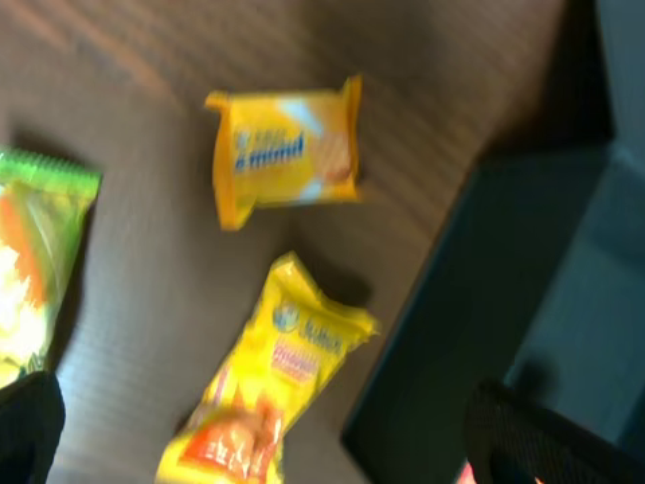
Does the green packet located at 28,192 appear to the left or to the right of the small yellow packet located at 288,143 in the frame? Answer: left
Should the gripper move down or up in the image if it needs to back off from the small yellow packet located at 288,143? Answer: down
